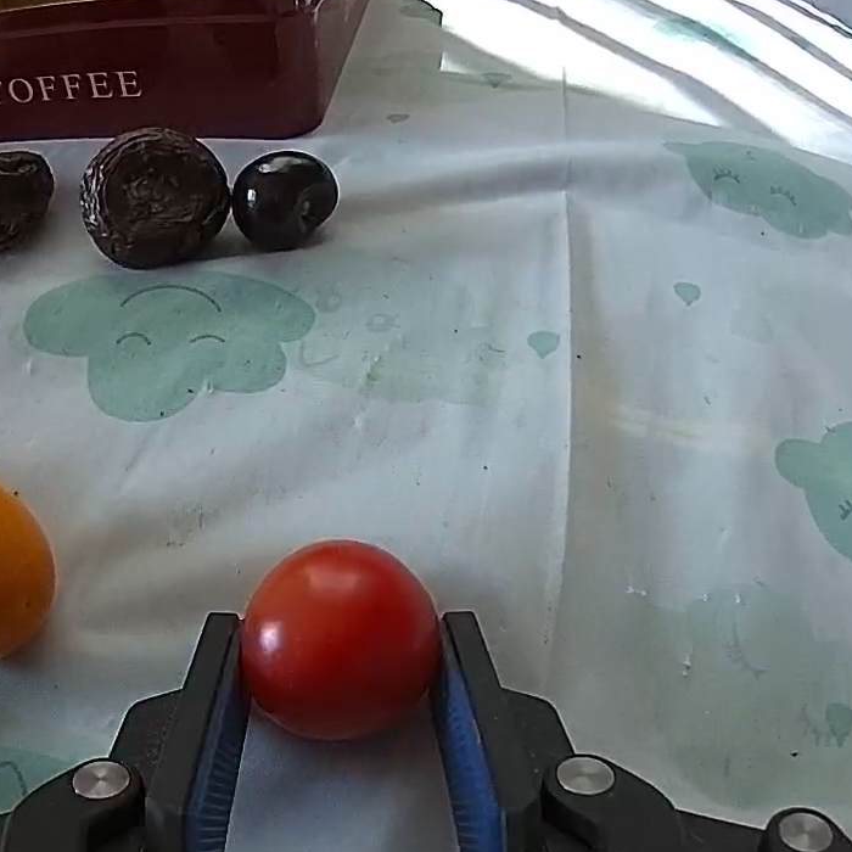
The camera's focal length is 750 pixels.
Quick check: the tomato seen at x=340, y=639 wider than 7.1 centimetres?
No.
Tell me the distance from the viewpoint to the tomato seen at x=340, y=639. [centimetres]
10.3 centimetres.
